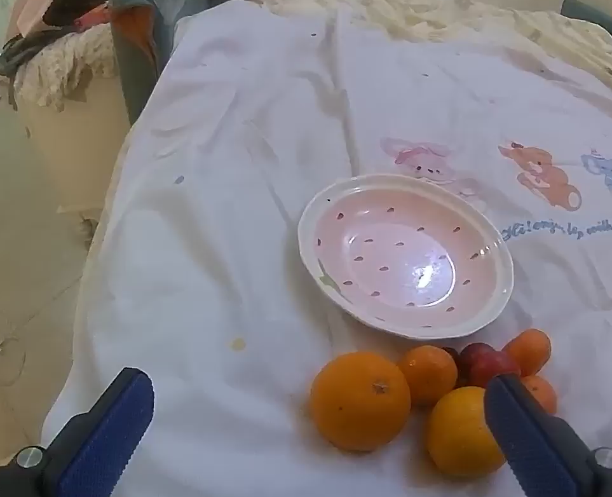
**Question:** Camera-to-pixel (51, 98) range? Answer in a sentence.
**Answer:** Pixel (51, 98) sits about 62.5 centimeters away.

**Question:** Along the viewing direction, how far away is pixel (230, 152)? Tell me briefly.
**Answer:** Around 42.8 centimeters.

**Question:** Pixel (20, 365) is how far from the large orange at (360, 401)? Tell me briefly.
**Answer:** Best guess: 93.0 centimeters.

